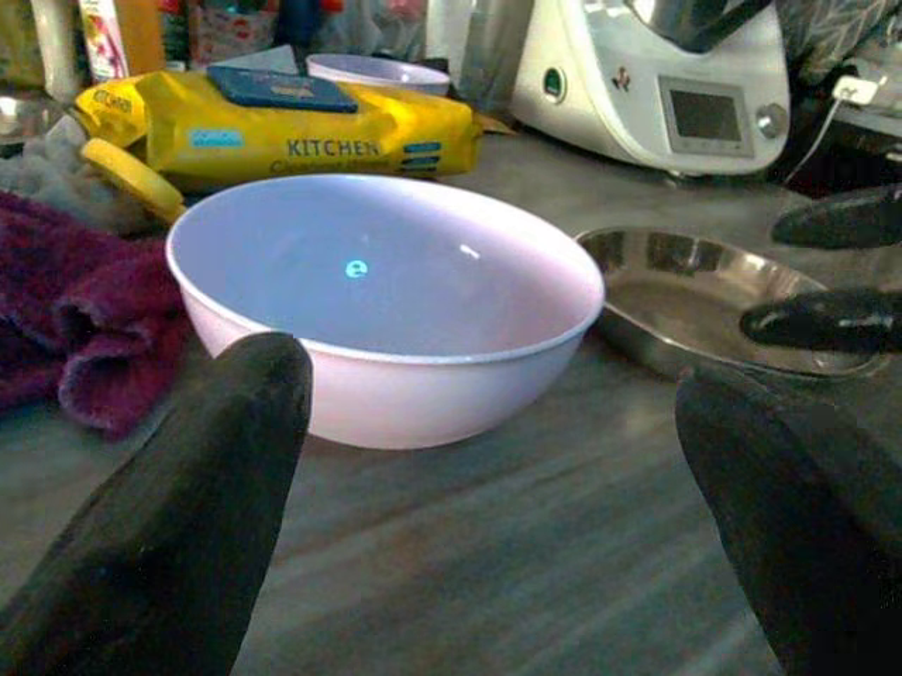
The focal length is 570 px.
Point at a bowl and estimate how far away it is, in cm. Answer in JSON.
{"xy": [437, 303], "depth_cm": 25.0}
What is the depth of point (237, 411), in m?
0.071
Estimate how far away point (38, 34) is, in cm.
44.4
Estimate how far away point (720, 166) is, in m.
0.584
